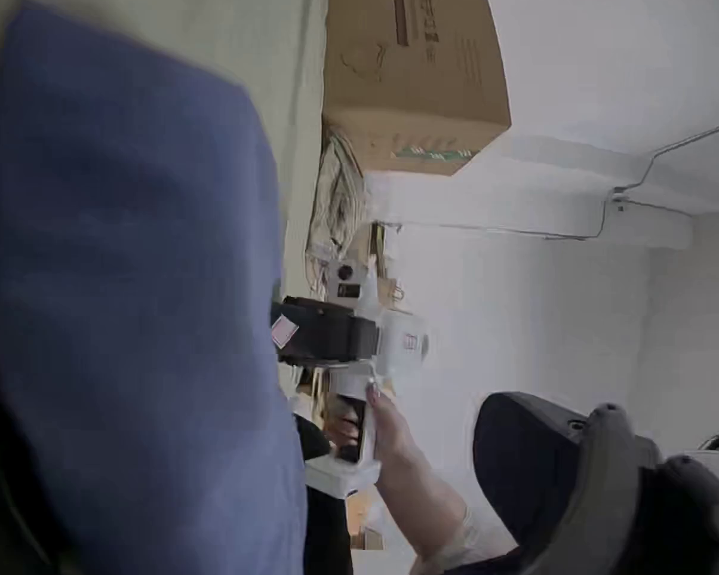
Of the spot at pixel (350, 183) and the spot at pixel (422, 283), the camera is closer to the spot at pixel (350, 183).
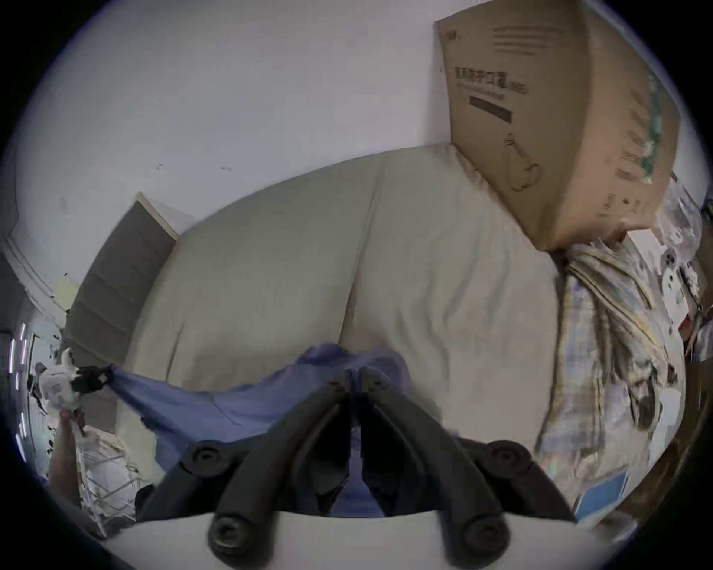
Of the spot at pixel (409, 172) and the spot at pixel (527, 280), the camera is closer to the spot at pixel (527, 280).
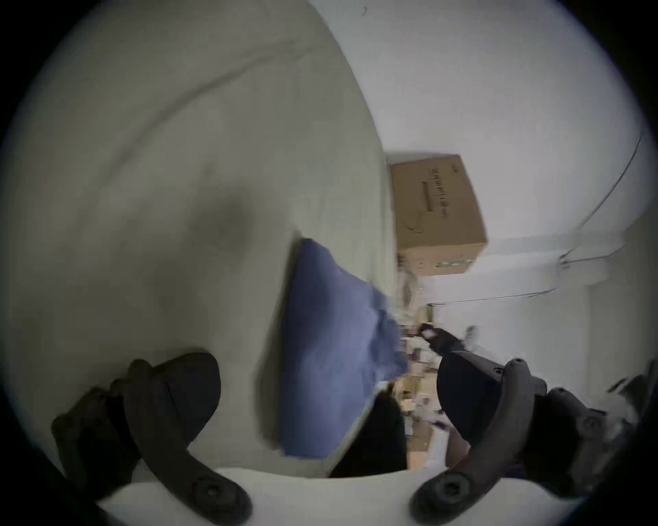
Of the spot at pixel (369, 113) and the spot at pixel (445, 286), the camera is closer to the spot at pixel (369, 113).
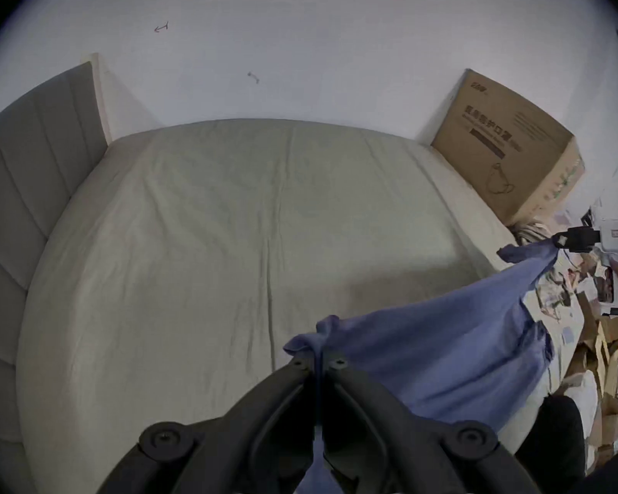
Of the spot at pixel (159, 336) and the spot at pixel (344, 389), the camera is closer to the spot at pixel (344, 389).
